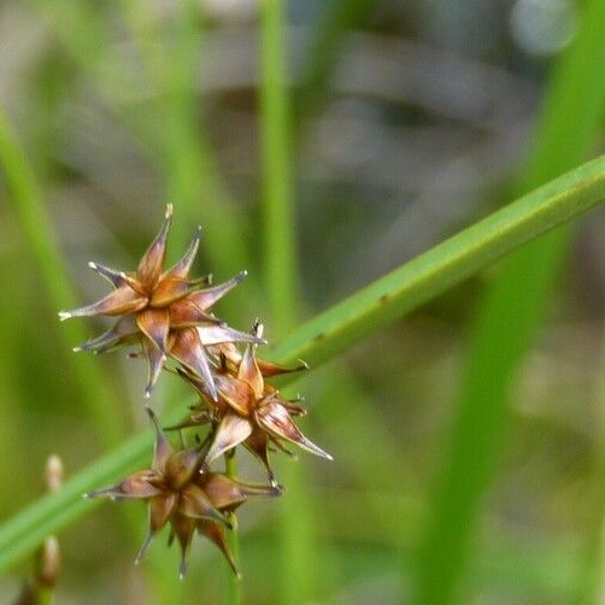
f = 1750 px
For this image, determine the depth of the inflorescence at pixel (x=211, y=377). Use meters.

0.074

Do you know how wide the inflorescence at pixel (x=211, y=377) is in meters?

0.011

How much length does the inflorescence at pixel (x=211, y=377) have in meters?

0.016

